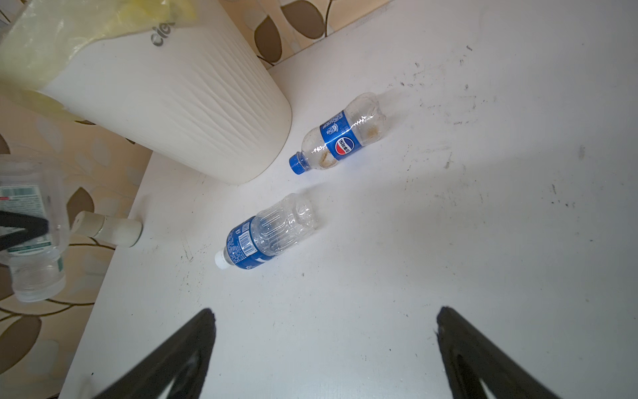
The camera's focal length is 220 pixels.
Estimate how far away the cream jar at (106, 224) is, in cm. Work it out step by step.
Physical size ≈ 5.3 cm
Opposite edges: (104, 240), (108, 216)
Size in the image = √((108 − 104)² + (240 − 216)²) = 24 px
Depth = focal length × physical size ÷ size in the image = 220 × 5.3 ÷ 24 = 48.6 cm
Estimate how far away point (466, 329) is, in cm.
7.7
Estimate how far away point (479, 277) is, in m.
0.222
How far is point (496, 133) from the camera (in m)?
0.264
